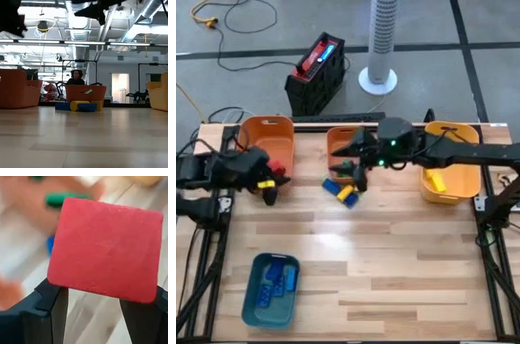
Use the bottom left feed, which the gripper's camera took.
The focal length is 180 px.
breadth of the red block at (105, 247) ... 0.040 m
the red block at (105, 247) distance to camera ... 0.069 m
